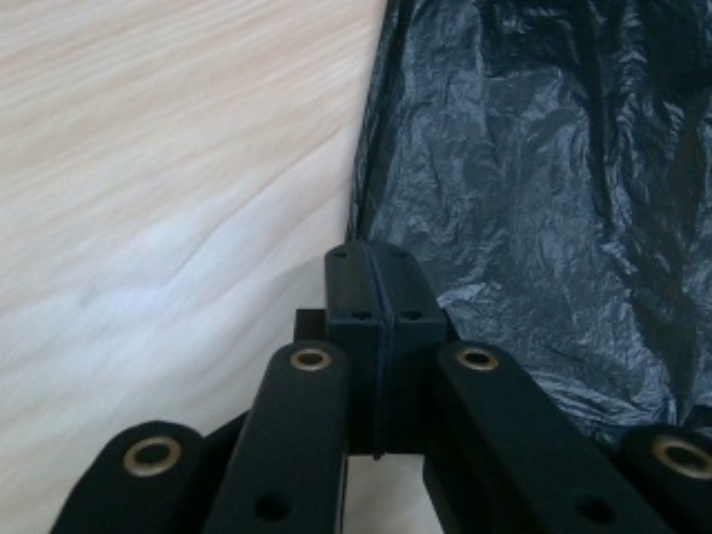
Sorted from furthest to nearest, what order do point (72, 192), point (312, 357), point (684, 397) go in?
1. point (72, 192)
2. point (684, 397)
3. point (312, 357)

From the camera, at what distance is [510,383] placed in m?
0.068

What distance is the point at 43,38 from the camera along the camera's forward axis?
0.436 feet

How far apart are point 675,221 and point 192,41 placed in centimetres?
13.1

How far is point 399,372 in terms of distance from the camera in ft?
0.259

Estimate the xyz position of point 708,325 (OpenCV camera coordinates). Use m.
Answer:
(0.069, 0.012, 0.099)

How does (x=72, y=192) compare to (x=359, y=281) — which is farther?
(x=72, y=192)

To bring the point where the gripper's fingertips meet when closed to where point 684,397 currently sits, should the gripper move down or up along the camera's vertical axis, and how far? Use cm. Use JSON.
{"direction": "down", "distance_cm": 1.8}

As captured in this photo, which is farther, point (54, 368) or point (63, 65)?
point (63, 65)

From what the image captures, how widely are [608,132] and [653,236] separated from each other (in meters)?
0.028

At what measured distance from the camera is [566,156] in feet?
0.375

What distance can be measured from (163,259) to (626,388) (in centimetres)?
10.2

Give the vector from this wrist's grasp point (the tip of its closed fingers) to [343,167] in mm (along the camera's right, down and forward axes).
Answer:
(-5, -32, 11)

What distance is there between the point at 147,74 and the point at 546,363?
125mm

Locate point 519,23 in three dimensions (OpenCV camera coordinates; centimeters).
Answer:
(4.3, -6.4, 12.9)

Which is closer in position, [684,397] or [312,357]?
[312,357]

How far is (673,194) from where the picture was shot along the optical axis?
110 millimetres

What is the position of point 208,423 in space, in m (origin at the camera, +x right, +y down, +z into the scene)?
(-0.032, 0.034, 0.101)

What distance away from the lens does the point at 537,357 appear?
3.81 inches

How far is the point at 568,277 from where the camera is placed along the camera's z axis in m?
0.102

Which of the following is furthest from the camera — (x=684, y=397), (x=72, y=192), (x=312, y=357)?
(x=72, y=192)

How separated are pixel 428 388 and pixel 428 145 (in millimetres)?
61

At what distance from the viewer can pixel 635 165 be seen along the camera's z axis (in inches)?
4.50

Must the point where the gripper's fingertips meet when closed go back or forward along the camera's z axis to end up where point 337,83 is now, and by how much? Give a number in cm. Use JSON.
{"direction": "forward", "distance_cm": 2.0}

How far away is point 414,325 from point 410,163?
49mm

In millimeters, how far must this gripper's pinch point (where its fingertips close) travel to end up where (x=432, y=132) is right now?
43

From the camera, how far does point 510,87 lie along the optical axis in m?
0.123
